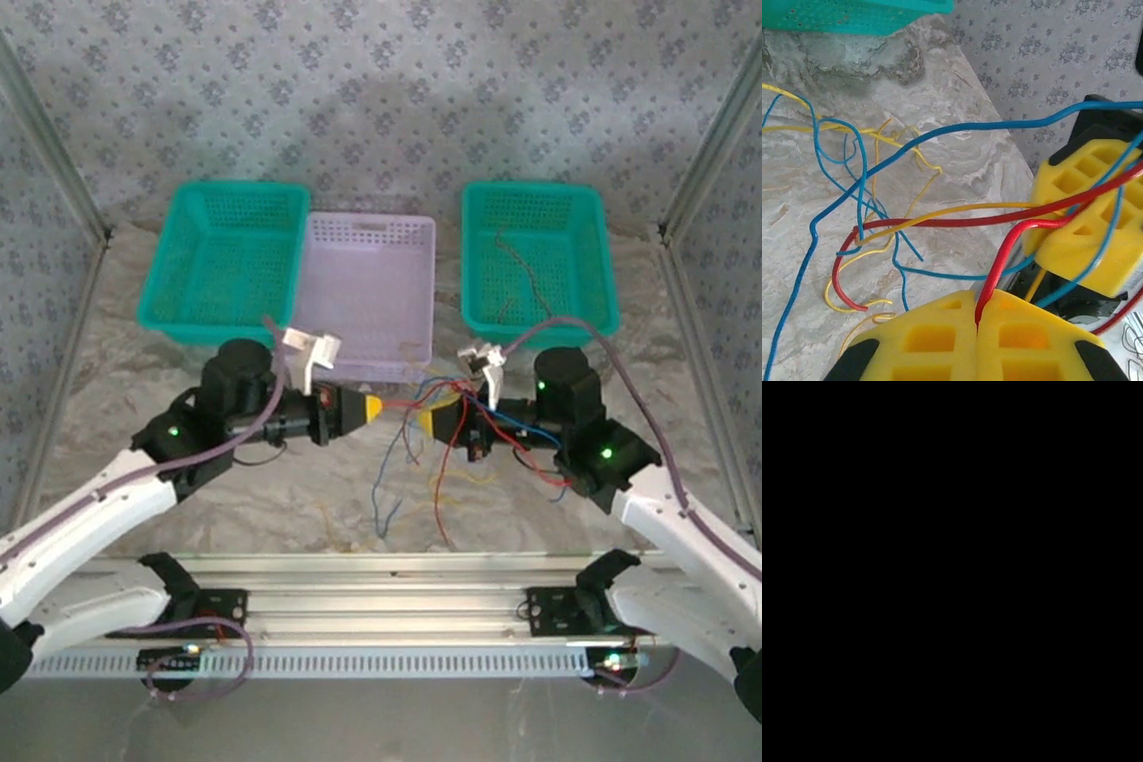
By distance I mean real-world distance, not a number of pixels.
Distance (the spot at pixel (927, 39), the spot at pixel (791, 66)):
10.8 inches.
the spot at pixel (1023, 60) depth value:
25.2 inches.
the spot at pixel (871, 276) distance from viewpoint:
12.7 inches.
